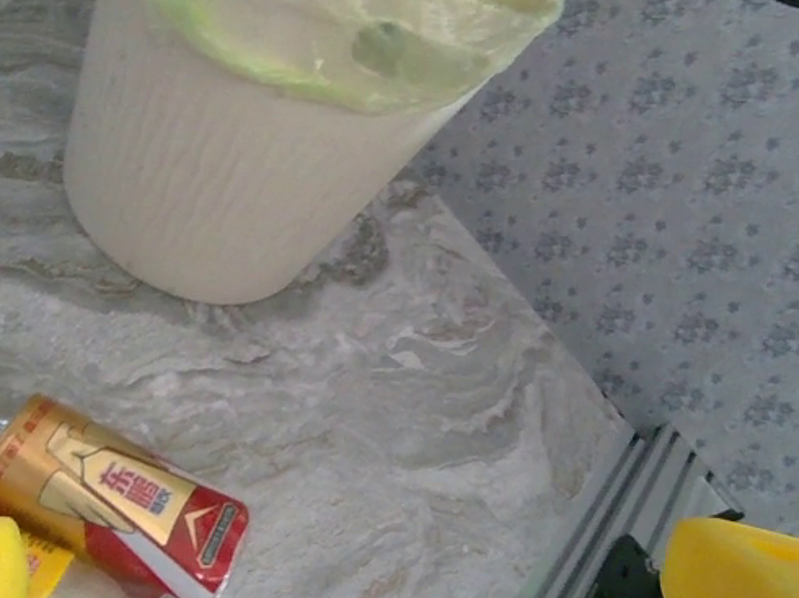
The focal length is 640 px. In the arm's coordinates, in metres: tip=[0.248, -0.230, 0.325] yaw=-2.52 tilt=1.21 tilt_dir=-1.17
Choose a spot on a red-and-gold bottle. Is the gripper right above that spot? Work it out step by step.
Red-and-gold bottle: pixel (90, 491)
Going straight down, the gripper lands: below the picture
Error right in the picture ≈ -0.007 m
Error up in the picture ≈ 0.105 m
Picture right, in the arm's axes = (cos(yaw), sin(yaw)) = (cos(-2.52), sin(-2.52)) = (-0.813, -0.582)
Picture up, in the arm's axes = (-sin(yaw), cos(yaw)) = (0.582, -0.813)
Move = error right × picture right + error up × picture up = -0.007 × (-0.813, -0.582) + 0.105 × (0.582, -0.813) = (0.067, -0.081) m
Target = tip + move = (0.248, -0.230) + (0.067, -0.081) = (0.315, -0.311) m
Length of the move = √(0.067² + (-0.081)²) = 0.105 m
Lined up (within 0.02 m)? 0.105 ≥ 0.02, so no
